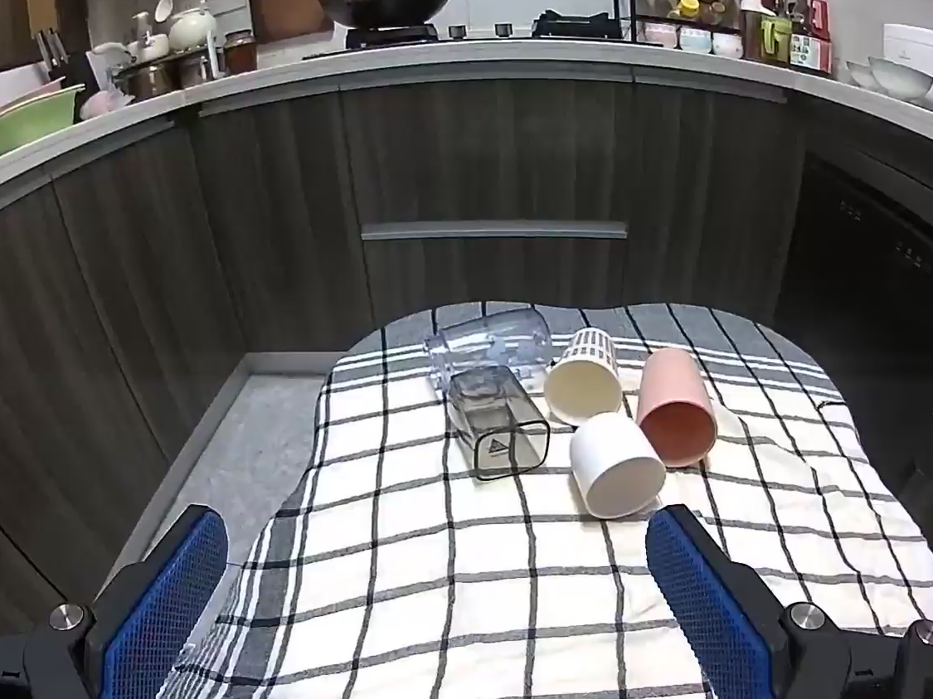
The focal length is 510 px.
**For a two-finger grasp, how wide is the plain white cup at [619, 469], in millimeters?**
64mm

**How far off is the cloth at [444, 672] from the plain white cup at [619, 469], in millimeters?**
190mm

